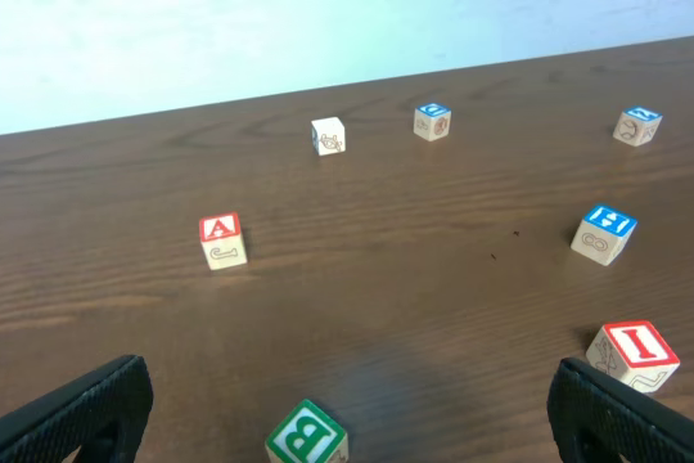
Edge to edge, the white block at <639, 121> spans 4.1 cm.
From the lens, the white block at <639, 121> is about 44.3 cm away.
